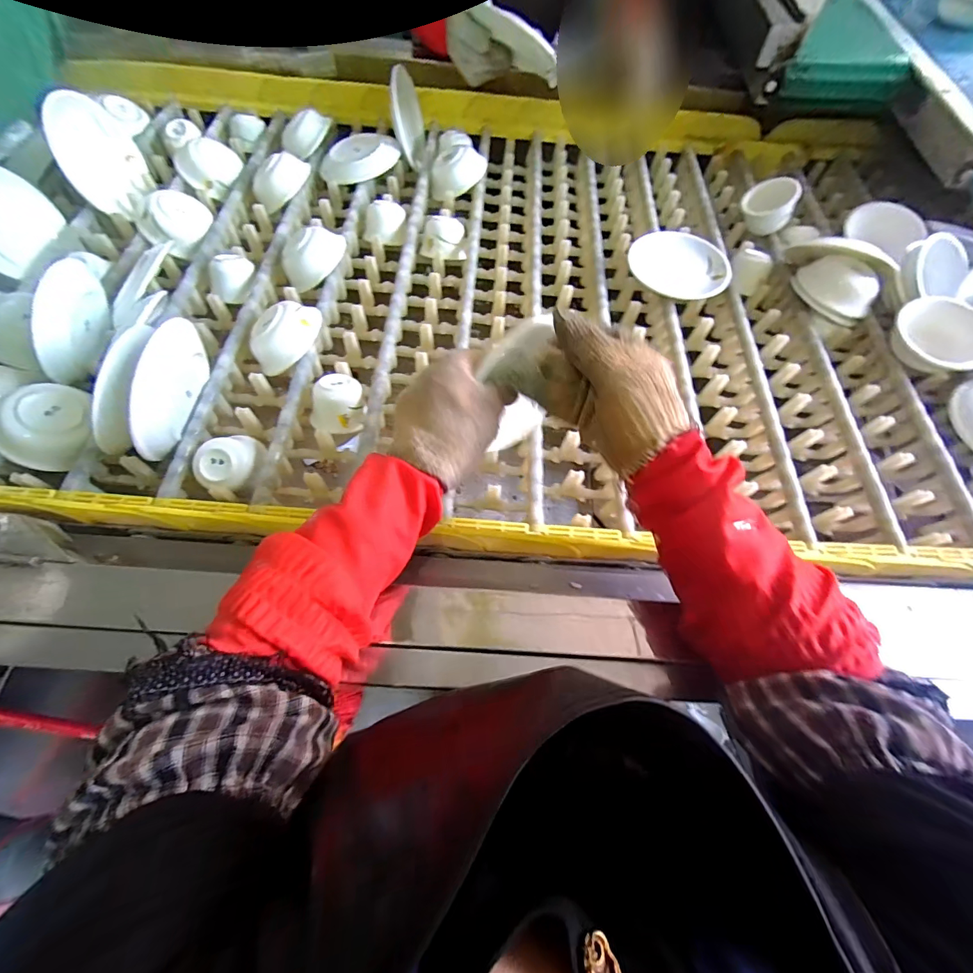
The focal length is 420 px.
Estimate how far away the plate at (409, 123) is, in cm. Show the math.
Edges: (398, 64), (417, 169)
Real span ≈ 20.1 cm
Span in pixels = √((417 - 398)² + (169 - 64)²) = 107 px
Depth = focal length · real span / span in pixels = 420 · 20.1 / 107 = 78.9 cm
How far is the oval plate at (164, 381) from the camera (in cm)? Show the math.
Edges: (194, 325), (135, 451)
Real span ≈ 15.5 cm
Span in pixels = √((194 - 135)² + (451 - 325)²) = 139 px
Depth = focal length · real span / span in pixels = 420 · 15.5 / 139 = 46.8 cm
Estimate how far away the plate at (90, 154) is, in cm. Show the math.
Edges: (44, 97), (142, 206)
Real span ≈ 23.9 cm
Span in pixels = √((142 - 44)² + (206 - 97)²) = 147 px
Depth = focal length · real span / span in pixels = 420 · 23.9 / 147 = 68.3 cm
